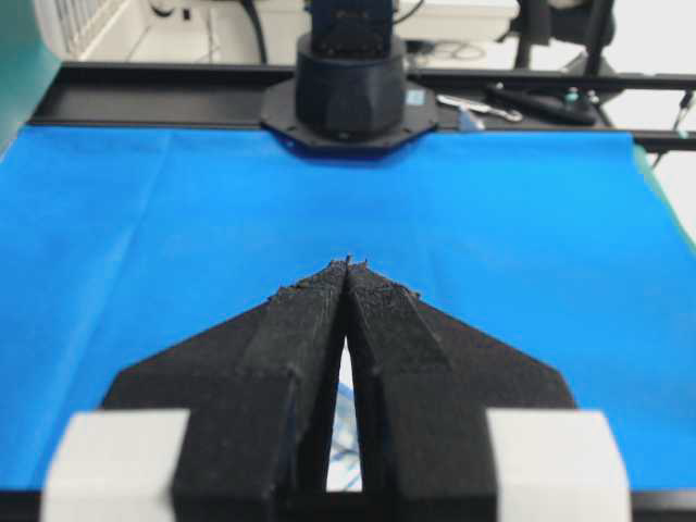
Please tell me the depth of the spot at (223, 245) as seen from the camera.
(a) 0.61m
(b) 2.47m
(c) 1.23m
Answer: a
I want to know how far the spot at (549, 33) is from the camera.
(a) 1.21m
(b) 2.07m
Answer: b
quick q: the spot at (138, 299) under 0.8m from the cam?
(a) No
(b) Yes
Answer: b
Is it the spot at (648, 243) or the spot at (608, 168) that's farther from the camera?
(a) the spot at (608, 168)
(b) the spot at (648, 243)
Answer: a
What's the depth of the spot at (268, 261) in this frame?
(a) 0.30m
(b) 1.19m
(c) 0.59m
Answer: c
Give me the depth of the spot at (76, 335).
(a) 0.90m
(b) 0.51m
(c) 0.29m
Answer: b
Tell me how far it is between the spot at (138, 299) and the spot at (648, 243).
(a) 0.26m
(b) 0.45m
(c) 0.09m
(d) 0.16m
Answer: b
